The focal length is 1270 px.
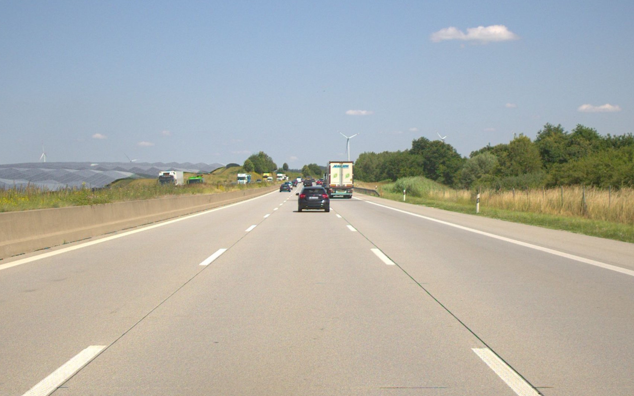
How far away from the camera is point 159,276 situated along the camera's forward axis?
20.8 meters

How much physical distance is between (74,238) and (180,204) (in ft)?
84.6

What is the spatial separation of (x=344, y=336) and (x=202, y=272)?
30.6 ft

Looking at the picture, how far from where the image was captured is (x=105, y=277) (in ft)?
67.5

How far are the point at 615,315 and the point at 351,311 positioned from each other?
3120 mm

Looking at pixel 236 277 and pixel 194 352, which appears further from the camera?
pixel 236 277

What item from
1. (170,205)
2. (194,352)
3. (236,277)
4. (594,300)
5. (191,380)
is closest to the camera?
(191,380)

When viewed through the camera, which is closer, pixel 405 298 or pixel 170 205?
pixel 405 298

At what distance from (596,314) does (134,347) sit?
19.2 ft

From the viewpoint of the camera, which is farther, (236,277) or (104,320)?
(236,277)

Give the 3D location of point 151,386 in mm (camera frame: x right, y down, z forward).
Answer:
(-1251, 1415, 9607)

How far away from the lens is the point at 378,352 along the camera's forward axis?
11.6m

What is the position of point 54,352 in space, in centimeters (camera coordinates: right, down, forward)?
(-236, 138, 1148)

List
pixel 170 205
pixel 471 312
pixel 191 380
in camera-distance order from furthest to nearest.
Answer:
1. pixel 170 205
2. pixel 471 312
3. pixel 191 380

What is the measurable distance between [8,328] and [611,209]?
44.8 m

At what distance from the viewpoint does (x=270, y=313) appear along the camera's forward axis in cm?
1492

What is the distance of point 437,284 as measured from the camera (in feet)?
63.5

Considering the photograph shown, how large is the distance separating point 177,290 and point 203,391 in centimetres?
887

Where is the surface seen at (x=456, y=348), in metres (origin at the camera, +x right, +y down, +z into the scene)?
(1.29, 1.38, 11.76)

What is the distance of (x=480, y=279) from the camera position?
2030cm

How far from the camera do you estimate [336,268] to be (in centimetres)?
2286

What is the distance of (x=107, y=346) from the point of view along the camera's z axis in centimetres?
1195

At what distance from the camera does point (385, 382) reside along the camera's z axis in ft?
32.2
